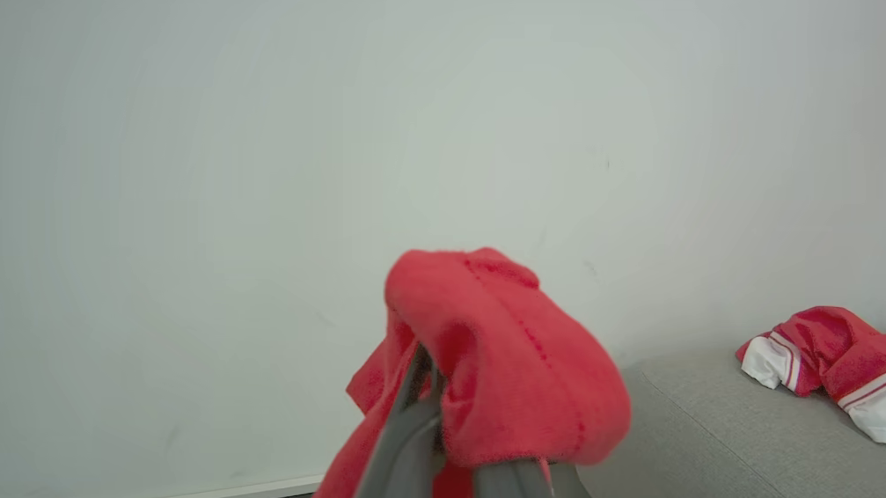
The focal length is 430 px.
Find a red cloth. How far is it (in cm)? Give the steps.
Location: (847, 355)
Endpoints: (839, 307), (873, 394)
Apparent span = sqrt((873 - 839)**2 + (394 - 307)**2) = 93 px
Actual span ~ 11.8 cm
Distance = focal length * actual span / apparent span = 430 * 11.8 / 93 = 54.6 cm
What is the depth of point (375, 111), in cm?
50.5
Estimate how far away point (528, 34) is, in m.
0.519
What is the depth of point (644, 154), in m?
0.641
